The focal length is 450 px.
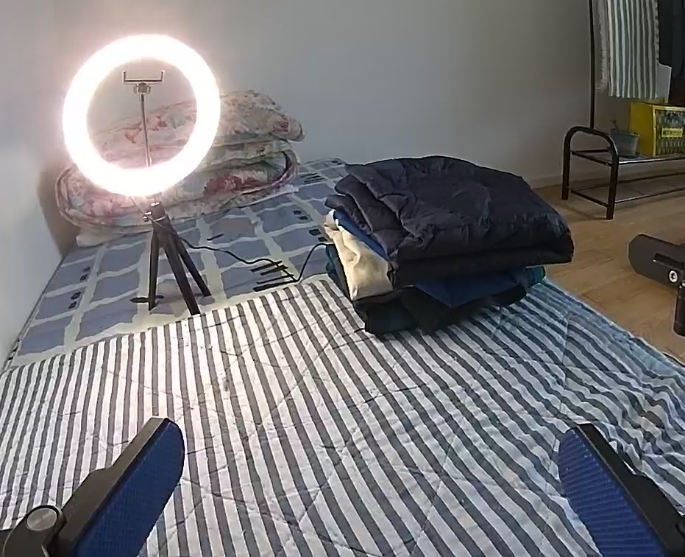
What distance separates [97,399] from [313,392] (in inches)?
12.70

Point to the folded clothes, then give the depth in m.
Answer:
(450, 242), 0.563 m

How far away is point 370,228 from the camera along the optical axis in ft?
2.035

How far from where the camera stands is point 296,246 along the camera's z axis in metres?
1.013

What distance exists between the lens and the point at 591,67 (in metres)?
1.868

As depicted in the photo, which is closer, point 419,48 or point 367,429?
point 367,429

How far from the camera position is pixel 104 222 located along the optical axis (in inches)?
44.66

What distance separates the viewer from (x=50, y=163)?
118.0cm

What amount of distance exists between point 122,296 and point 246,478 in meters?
0.607

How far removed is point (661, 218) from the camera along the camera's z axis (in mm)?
1796

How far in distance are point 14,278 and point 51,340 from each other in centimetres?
25.7

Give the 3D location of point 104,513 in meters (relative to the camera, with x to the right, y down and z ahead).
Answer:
(-0.049, 0.046, 0.071)

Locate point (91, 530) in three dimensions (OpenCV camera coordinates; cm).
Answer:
(-4.9, 4.7, 6.6)

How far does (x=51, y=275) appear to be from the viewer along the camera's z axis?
1.080 meters

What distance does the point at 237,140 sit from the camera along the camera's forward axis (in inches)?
47.69

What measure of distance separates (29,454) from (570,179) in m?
2.462

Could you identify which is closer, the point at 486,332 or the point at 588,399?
the point at 588,399

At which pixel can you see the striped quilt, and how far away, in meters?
[336,493], 0.389 meters

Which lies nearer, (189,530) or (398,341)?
(189,530)
